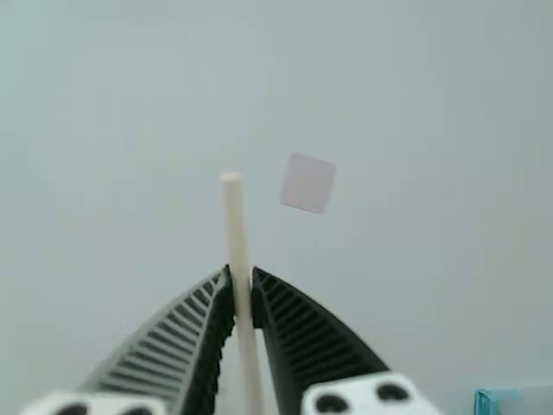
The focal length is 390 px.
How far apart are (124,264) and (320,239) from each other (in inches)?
8.03

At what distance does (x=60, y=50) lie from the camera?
34.6 centimetres

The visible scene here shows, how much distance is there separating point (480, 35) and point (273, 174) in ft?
0.885

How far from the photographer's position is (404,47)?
0.411 meters

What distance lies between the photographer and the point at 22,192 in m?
0.355

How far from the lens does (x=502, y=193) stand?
17.94 inches

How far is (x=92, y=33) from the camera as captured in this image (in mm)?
351

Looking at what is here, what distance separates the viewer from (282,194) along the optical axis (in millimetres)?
413

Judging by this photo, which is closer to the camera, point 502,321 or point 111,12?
point 111,12

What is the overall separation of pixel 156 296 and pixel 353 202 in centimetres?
23.1

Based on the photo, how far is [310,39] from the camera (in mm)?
398

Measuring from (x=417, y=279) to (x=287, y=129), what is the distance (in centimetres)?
22.9

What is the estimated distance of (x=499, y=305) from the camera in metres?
0.479

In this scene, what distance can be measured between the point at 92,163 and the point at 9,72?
10.1 cm

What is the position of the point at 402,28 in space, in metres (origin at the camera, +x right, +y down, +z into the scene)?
(0.132, -0.190, 0.407)

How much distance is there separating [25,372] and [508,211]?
0.549 m

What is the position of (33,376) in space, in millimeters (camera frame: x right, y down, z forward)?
(-239, 164, 384)

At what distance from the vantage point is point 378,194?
0.431 metres

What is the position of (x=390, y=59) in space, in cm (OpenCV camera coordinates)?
(12.2, -15.9, 41.2)
